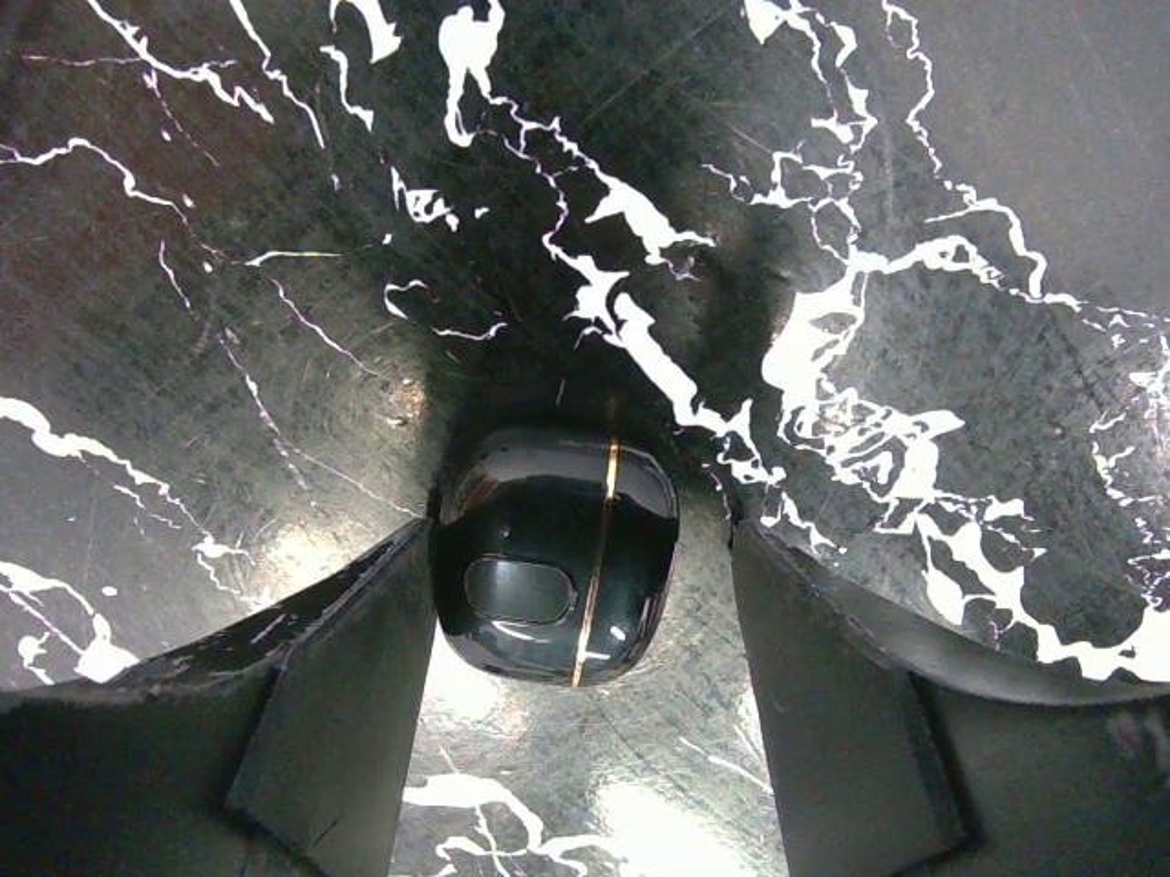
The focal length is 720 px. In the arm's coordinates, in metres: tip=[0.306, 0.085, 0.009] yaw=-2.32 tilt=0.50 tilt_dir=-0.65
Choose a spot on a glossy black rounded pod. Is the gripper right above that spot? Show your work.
Glossy black rounded pod: at (554, 538)
Spot straight below the gripper: (583, 539)
Gap right in the picture ≈ -0.005 m
Gap up in the picture ≈ 0.009 m
Picture right, in the arm's axes = (cos(yaw), sin(yaw)) = (cos(-2.32), sin(-2.32)) = (-0.681, -0.732)
Picture up, in the arm's axes = (-sin(yaw), cos(yaw)) = (0.732, -0.681)
Move = gap right * picture right + gap up * picture up = -0.005 * (-0.681, -0.732) + 0.009 * (0.732, -0.681) = (0.010, -0.002) m
Goal = tip + move = (0.306, 0.085) + (0.010, -0.002) = (0.316, 0.083) m
Length of the move = sqrt(0.010^2 + (-0.002)^2) = 0.010 m
Lined up (within 0.02 m)? 0.010 < 0.02, so yes
